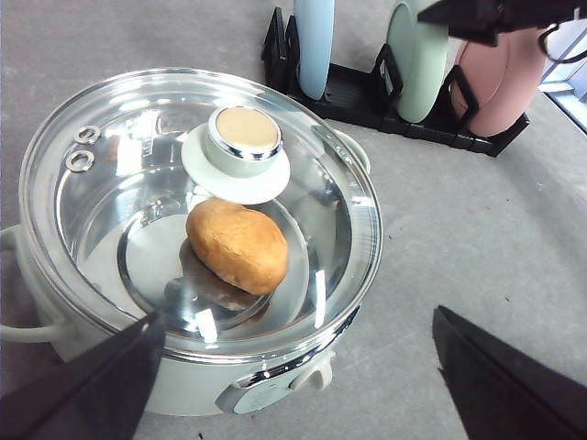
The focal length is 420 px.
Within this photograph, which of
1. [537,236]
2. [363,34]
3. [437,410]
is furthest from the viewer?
[363,34]

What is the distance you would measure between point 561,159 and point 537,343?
437mm

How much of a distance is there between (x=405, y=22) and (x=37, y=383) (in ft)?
1.95

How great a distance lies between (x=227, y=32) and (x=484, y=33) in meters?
0.38

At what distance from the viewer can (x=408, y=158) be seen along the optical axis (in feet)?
2.07

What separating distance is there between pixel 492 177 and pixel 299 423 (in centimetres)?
50.3

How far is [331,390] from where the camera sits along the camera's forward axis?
382mm

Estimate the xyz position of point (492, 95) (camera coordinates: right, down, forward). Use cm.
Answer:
(27.0, -17.8, 60.4)

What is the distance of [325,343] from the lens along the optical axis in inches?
10.40

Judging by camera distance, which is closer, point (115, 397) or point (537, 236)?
point (115, 397)

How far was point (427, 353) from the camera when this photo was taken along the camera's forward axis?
0.44 metres

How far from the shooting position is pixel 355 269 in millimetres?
308

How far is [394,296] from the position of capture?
0.47 metres

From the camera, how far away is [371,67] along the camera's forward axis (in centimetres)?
74.9

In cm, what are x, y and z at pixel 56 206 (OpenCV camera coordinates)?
(-15.4, -0.8, 26.0)

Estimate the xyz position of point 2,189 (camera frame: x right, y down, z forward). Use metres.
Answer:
(-0.281, -0.028, 0.388)

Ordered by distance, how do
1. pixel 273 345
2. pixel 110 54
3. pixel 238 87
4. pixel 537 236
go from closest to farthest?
pixel 273 345 → pixel 238 87 → pixel 110 54 → pixel 537 236

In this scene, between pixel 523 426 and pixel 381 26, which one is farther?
pixel 381 26

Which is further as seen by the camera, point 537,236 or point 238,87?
point 537,236

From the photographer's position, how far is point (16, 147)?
1.371ft

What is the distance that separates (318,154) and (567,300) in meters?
0.42

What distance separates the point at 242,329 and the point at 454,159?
47.0 centimetres

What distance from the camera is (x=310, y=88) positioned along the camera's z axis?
21.72 inches
